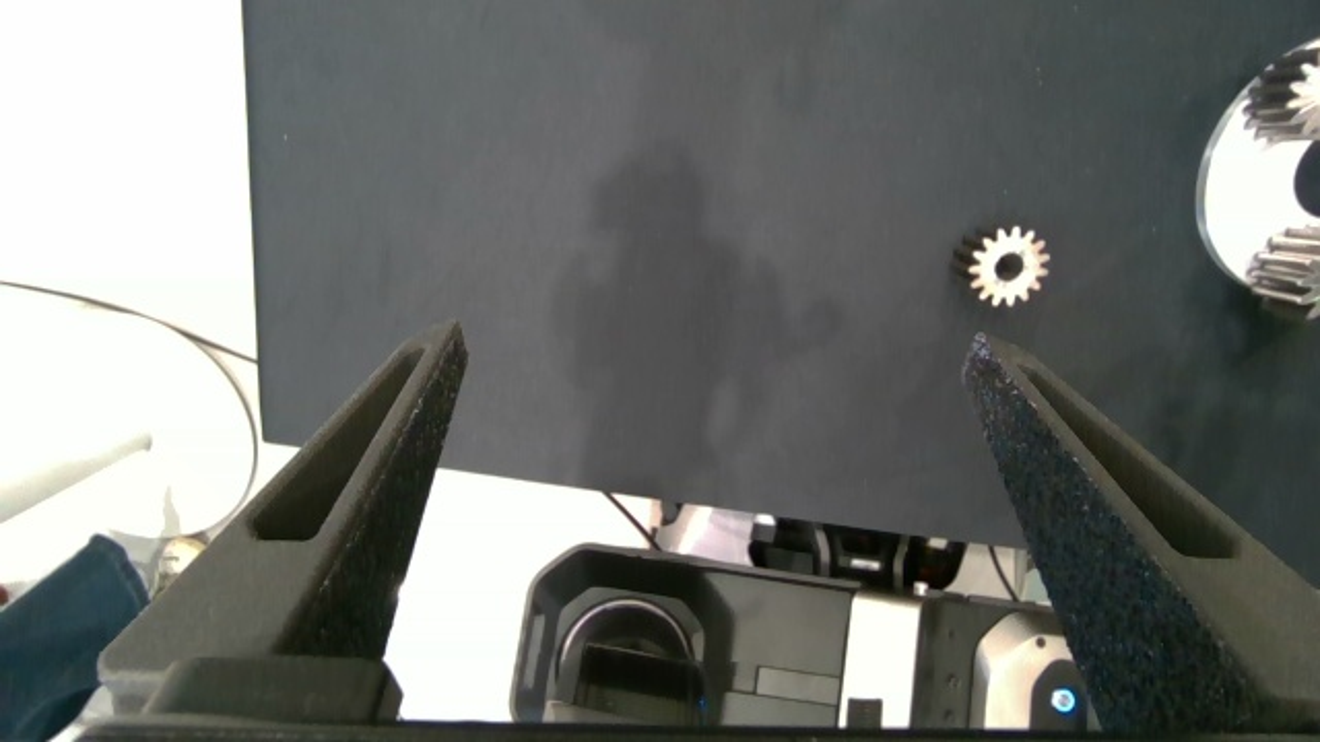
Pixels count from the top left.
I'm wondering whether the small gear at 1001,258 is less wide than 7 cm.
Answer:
Yes.
